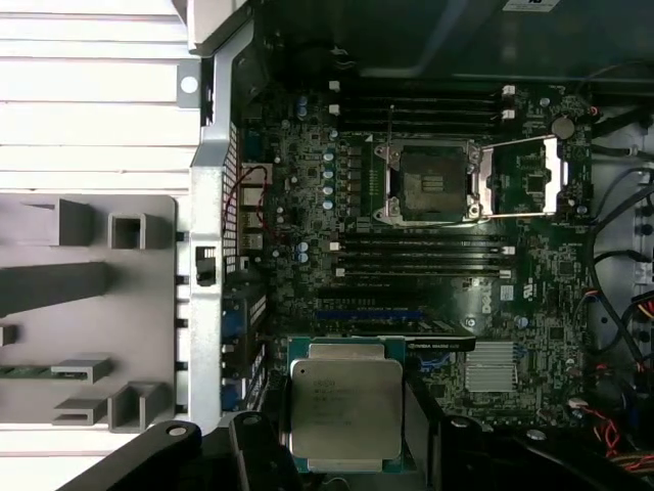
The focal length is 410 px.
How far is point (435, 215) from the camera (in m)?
0.356
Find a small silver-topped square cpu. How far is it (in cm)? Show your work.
Pixel: (345, 411)
Edge pixels: (345, 469), (346, 345)
Span in the image = √((346 − 345)² + (469 − 345)²) = 124 px
Actual span ≈ 4.7 cm
Distance from the camera = focal length × actual span ÷ span in the image = 410 × 4.7 ÷ 124 = 15.5 cm
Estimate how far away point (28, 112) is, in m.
0.363
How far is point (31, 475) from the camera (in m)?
0.367
